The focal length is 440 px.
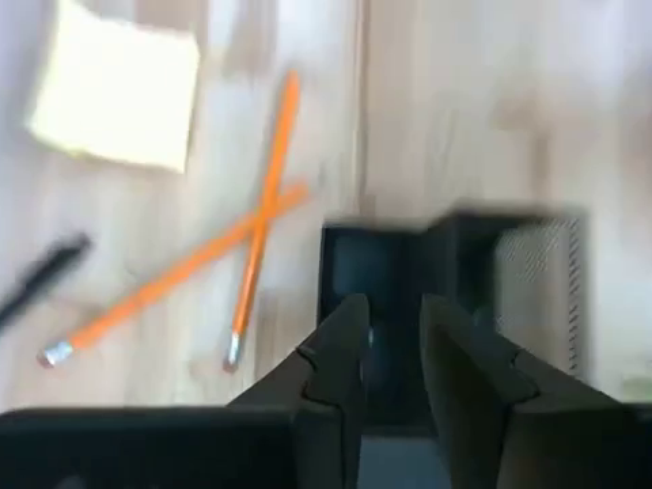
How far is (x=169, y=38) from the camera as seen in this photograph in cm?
28.3

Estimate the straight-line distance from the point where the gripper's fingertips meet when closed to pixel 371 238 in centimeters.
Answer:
16.3

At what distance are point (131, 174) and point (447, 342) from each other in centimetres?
24.6

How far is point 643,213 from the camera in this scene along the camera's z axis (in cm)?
27.1

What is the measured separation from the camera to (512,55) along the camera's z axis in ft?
0.92

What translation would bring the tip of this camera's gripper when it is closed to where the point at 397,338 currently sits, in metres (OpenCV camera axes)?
(0.024, 0.039, 0.155)

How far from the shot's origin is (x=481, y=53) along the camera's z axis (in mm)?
281

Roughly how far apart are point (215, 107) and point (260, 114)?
1.09 inches

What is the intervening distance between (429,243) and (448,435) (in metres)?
0.18

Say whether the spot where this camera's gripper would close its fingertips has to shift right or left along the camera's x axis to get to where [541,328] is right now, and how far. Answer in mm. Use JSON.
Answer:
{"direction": "right", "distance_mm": 116}

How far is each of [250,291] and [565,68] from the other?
0.25 m

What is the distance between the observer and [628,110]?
277 millimetres

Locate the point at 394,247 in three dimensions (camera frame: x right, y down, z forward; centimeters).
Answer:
(4.2, 0.2, 26.9)

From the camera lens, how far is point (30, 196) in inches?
10.82

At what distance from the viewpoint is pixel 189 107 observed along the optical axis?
0.28 m

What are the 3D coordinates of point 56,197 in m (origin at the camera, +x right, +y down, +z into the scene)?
(-0.159, -0.028, 0.275)

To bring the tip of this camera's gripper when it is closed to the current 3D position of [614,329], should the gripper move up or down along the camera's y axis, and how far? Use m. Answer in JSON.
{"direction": "down", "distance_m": 0.036}

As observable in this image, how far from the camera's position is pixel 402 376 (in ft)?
0.86

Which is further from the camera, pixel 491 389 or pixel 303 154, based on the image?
pixel 303 154

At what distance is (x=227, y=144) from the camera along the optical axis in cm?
27.7

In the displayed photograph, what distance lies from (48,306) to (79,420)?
0.896ft

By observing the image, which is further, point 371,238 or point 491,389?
point 371,238

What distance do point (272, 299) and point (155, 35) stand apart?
17.9 centimetres

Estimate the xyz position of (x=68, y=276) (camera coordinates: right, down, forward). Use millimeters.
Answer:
(-150, 19, 270)
